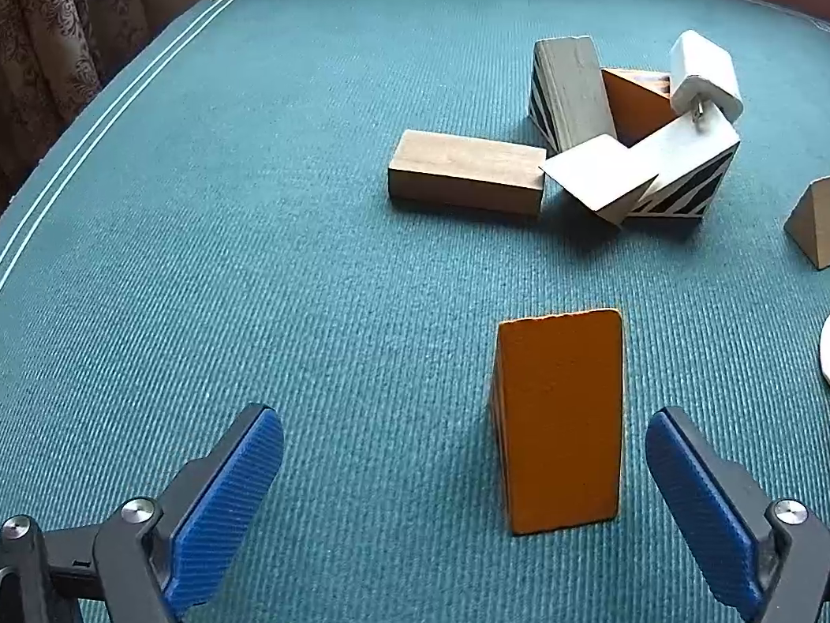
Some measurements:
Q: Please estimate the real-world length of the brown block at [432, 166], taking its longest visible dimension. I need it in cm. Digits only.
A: 5.8
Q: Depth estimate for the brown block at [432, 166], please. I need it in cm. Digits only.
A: 18.1
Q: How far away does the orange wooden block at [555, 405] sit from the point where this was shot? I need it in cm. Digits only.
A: 10.9
